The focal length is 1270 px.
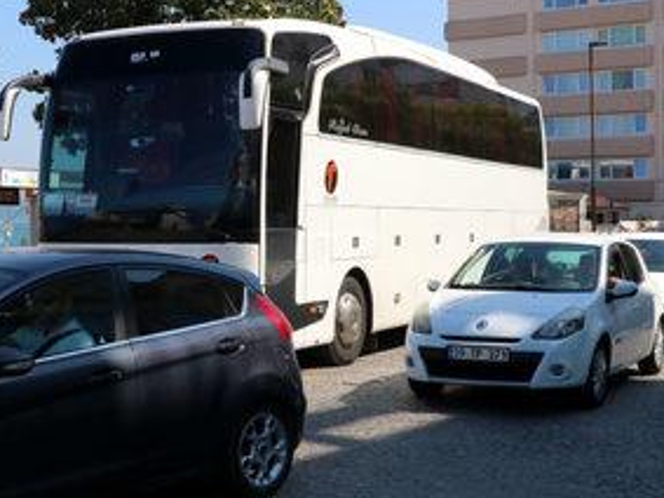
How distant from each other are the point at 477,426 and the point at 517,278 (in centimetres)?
223

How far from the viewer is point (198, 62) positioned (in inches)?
494

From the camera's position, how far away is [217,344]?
286 inches

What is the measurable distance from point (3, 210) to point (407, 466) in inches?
884

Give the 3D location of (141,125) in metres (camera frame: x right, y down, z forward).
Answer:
(-1.89, -1.23, 12.47)

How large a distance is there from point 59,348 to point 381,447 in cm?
362

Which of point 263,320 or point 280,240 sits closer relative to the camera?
point 263,320

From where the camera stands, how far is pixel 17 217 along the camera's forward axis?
28.6 m

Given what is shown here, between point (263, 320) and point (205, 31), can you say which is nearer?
point (263, 320)

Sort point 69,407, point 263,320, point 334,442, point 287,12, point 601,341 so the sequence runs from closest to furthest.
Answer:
point 69,407
point 263,320
point 334,442
point 601,341
point 287,12

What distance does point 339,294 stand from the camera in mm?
14365

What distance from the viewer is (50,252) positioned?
691 centimetres

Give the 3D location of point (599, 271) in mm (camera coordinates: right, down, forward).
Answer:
(2491, 210, 12179)

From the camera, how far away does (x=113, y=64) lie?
504 inches

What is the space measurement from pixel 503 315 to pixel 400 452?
2.45m

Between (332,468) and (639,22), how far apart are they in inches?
3040

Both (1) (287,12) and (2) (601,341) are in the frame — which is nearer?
(2) (601,341)

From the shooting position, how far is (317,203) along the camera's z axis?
13513mm

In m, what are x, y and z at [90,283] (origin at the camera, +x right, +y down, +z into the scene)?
(-1.30, 0.18, 6.71)

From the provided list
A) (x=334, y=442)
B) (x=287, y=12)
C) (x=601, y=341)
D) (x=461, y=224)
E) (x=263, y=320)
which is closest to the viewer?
(x=263, y=320)

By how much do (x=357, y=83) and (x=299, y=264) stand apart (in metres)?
2.58

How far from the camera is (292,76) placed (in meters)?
13.1

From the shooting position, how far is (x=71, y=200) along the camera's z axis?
12.5m
